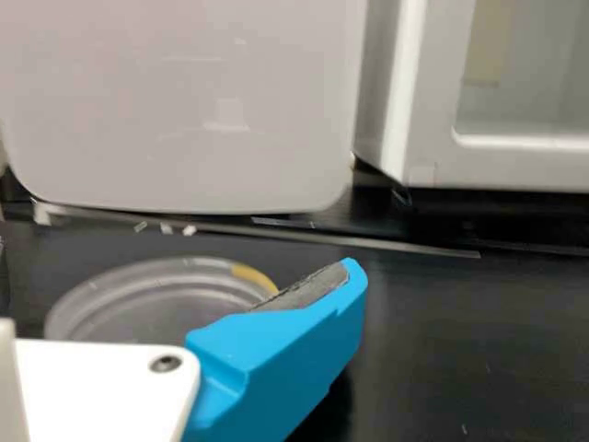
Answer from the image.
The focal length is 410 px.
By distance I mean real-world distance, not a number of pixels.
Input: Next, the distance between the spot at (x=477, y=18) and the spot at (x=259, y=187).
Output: approximately 39.7 centimetres
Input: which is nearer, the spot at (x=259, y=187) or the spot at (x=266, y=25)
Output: the spot at (x=266, y=25)
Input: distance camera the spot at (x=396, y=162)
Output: approximately 31.6 centimetres
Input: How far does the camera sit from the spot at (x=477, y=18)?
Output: approximately 52.8 centimetres
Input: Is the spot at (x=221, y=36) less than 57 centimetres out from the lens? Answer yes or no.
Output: yes
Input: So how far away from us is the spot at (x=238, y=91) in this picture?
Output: approximately 30.7 centimetres
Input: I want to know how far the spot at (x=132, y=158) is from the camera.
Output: approximately 33.1 centimetres
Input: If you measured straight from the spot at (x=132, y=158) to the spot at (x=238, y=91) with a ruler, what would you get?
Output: approximately 10.1 centimetres
